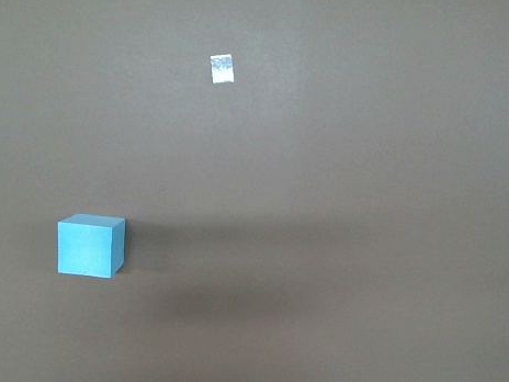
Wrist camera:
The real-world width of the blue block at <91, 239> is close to 7.2 centimetres.
